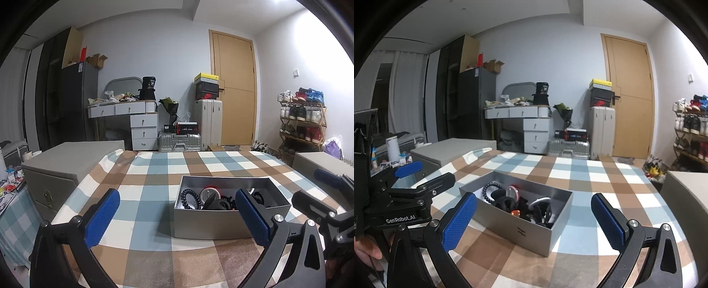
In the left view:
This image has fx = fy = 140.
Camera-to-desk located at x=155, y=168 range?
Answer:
0.43 metres
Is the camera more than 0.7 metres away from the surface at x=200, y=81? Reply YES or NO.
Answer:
YES
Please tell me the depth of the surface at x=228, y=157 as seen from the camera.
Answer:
0.52 metres
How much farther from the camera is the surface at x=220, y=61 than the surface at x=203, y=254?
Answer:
1.71 metres
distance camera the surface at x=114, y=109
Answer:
1.53 metres
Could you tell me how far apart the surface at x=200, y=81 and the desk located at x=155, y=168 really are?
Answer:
1.57 metres
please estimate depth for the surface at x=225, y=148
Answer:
2.17 metres
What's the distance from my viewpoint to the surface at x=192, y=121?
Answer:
2.06 metres
